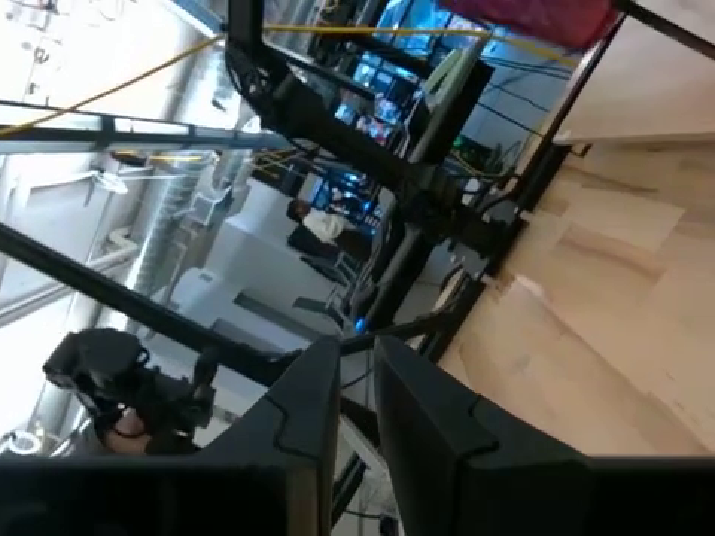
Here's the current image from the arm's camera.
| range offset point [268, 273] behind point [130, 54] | 1.79 meters |
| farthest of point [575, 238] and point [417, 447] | point [575, 238] |
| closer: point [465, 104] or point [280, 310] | point [465, 104] |
